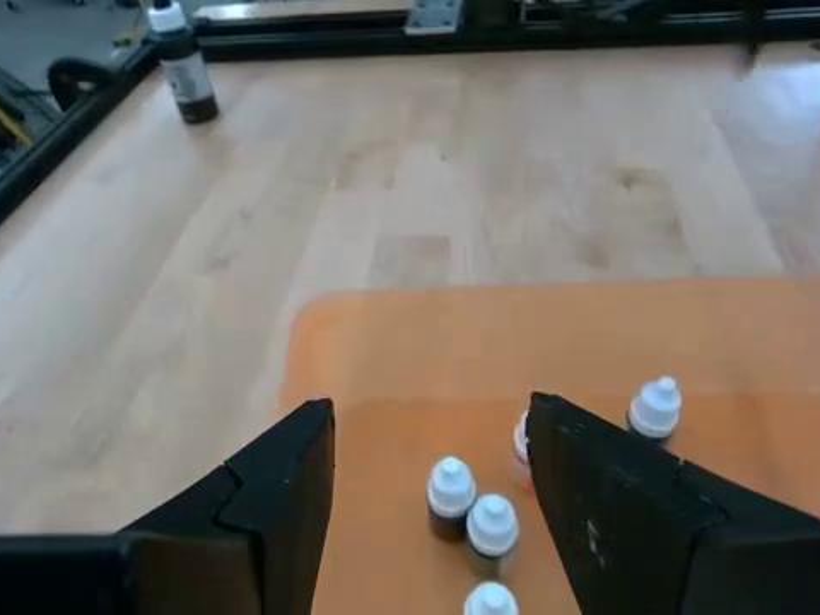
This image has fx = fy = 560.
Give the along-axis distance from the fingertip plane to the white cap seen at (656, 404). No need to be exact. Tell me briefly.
Around 4 inches to go.
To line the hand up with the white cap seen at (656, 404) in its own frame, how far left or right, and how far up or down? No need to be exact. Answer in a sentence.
Shift 4 inches right and 2 inches down.
